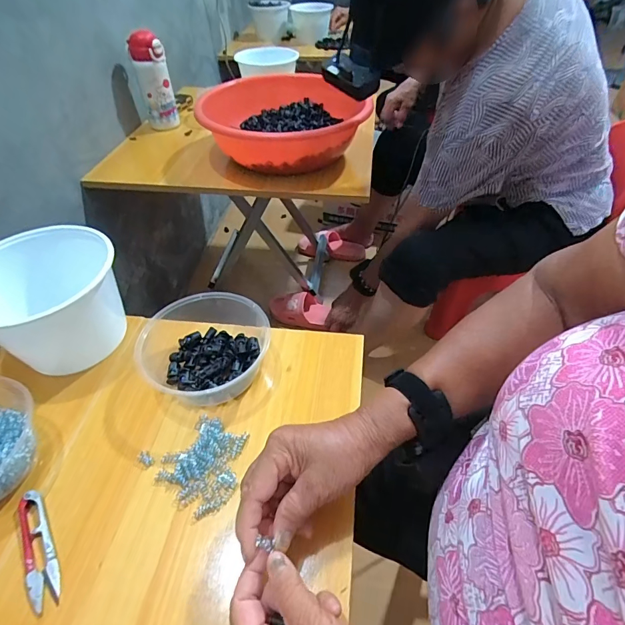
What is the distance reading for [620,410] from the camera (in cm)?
18.0

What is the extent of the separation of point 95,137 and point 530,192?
87.9 cm

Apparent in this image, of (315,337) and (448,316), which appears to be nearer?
(315,337)

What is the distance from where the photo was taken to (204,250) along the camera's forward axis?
1395 millimetres

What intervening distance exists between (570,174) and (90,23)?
38.15 inches

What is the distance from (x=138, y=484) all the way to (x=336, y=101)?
0.85 m

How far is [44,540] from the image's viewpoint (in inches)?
13.68

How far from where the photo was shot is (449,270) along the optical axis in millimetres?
786

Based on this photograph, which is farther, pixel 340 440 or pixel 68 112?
pixel 68 112

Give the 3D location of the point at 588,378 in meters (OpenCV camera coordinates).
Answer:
(0.140, 0.034, 0.199)

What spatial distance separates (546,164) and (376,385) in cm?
60.1

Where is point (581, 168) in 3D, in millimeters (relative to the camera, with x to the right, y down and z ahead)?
(499, -266, 731)

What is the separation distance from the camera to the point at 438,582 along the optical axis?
0.976ft

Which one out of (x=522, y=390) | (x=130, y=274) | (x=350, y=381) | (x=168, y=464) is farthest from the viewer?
(x=130, y=274)

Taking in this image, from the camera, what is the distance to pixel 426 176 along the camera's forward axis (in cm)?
72.7

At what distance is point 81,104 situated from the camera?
2.540 feet

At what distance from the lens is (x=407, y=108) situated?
1.00m

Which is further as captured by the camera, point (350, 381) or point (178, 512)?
point (350, 381)

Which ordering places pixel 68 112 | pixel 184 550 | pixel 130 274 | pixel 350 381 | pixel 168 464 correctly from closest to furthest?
pixel 184 550, pixel 168 464, pixel 350 381, pixel 68 112, pixel 130 274

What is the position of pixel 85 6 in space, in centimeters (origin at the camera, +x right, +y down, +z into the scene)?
(-43.6, -58.9, 75.7)

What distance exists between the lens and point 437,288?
78.3 centimetres

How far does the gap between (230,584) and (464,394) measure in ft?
0.82

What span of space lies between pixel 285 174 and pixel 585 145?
54.4 centimetres
